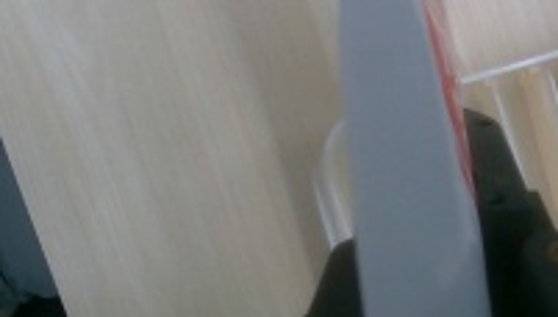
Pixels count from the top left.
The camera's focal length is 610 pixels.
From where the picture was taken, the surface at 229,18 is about thirty-five centimetres away.
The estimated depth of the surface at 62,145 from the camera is thirty-seven centimetres.
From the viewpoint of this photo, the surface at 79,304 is thirty-eight centimetres away.
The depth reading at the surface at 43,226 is thirty-eight centimetres.
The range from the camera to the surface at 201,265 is thirty-seven centimetres.
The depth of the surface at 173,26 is thirty-five centimetres.
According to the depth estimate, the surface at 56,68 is thirty-seven centimetres from the camera.
